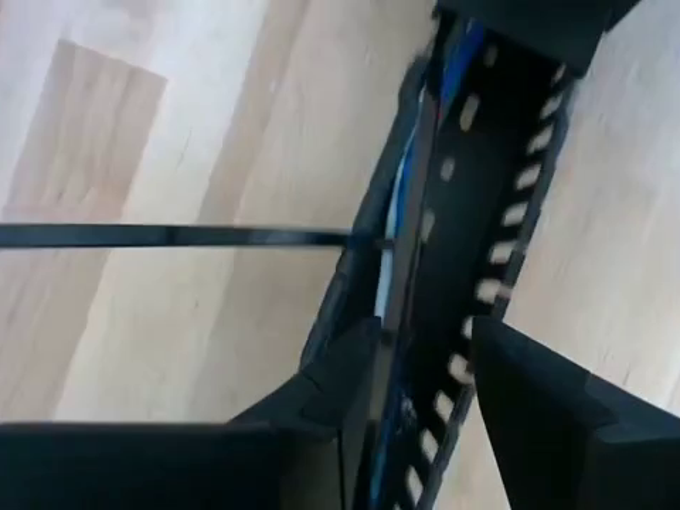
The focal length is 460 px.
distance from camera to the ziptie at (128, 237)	19 centimeters.
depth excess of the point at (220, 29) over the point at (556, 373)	12 centimeters.
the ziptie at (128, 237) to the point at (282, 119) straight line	8 centimeters.
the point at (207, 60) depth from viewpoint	19 centimeters.
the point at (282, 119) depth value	19 centimeters.
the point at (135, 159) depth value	19 centimeters.
